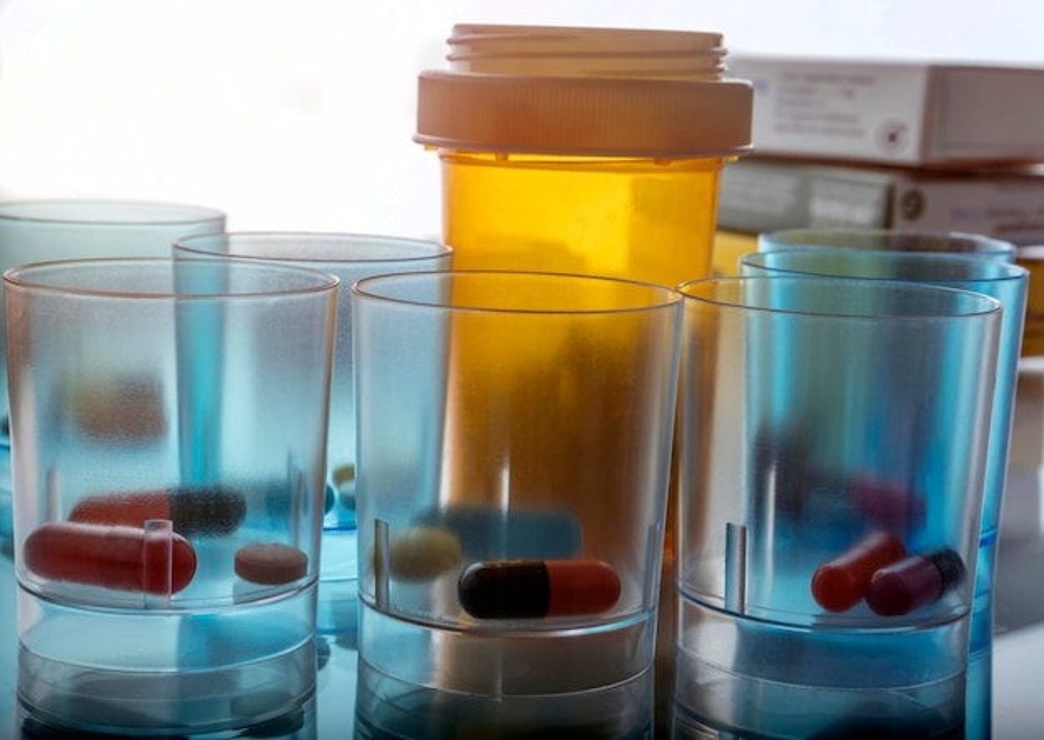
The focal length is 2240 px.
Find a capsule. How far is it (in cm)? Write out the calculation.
Pixel: (170, 507)
Endpoints: (72, 509), (245, 509)
Size in the image = 245 - 72 = 173 px
Real size ≈ 2.0 cm
Depth = focal length · real size / size in the image = 2240 · 2.0 / 173 = 25.9 cm
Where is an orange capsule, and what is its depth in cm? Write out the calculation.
Pixel: (110, 557)
Endpoints: (22, 547), (194, 567)
Size in the image = √((194 - 22)² + (567 - 547)²) = 173 px
Real size ≈ 2.0 cm
Depth = focal length · real size / size in the image = 2240 · 2.0 / 173 = 25.9 cm
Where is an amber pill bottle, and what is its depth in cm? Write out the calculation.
Pixel: (582, 149)
Endpoints: (416, 139), (746, 149)
Size in the image = √((746 - 416)² + (149 - 139)²) = 330 px
Real size ≈ 4.8 cm
Depth = focal length · real size / size in the image = 2240 · 4.8 / 330 = 32.6 cm
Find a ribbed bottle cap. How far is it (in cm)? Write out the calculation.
Pixel: (586, 92)
Endpoints: (419, 89), (749, 99)
Size in the image = √((749 - 419)² + (99 - 89)²) = 330 px
Real size ≈ 4.6 cm
Depth = focal length · real size / size in the image = 2240 · 4.6 / 330 = 31.2 cm
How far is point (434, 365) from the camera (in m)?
0.262
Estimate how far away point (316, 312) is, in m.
0.268
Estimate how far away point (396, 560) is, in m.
0.267
